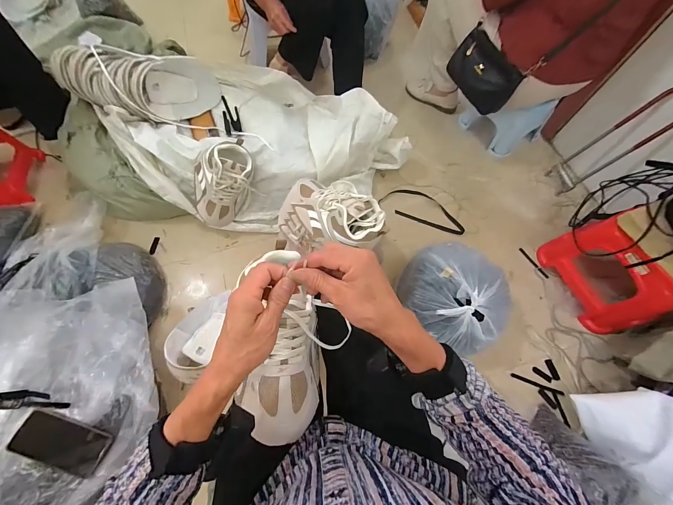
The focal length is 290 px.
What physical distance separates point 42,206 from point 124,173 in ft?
1.267

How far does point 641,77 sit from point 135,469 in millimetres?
1503

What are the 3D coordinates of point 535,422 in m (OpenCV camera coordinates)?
(0.504, 0.430, 0.721)

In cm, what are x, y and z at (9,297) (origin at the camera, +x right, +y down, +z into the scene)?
(-83.2, 11.5, 72.6)

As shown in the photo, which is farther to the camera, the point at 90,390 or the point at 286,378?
the point at 90,390

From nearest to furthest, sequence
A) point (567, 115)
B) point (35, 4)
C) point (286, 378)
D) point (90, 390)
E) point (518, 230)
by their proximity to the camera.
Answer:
point (286, 378), point (90, 390), point (518, 230), point (567, 115), point (35, 4)

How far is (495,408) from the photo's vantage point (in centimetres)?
27.3

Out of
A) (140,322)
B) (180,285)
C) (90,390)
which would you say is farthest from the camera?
(180,285)

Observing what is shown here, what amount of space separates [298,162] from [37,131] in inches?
41.36

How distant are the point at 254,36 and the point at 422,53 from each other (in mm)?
722

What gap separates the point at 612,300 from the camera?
0.801 m

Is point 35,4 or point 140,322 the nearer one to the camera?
point 140,322

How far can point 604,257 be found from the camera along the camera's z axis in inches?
30.78

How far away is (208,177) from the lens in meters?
0.834

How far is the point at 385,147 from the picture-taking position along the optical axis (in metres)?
0.941

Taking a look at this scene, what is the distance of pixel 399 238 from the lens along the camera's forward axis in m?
0.988

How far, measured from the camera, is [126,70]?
79.9 centimetres

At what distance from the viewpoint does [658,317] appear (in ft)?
2.500

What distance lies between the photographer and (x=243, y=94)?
3.476ft

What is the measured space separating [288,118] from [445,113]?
2.274ft

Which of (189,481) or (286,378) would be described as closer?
(189,481)

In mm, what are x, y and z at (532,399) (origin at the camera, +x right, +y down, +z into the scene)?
(549, 413, 800)

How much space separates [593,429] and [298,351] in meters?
0.846
